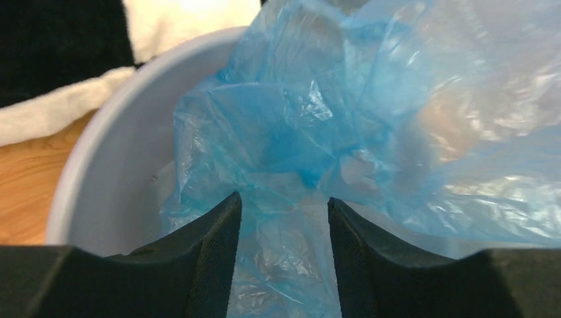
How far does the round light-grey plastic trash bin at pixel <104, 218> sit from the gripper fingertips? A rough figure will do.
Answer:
0.10m
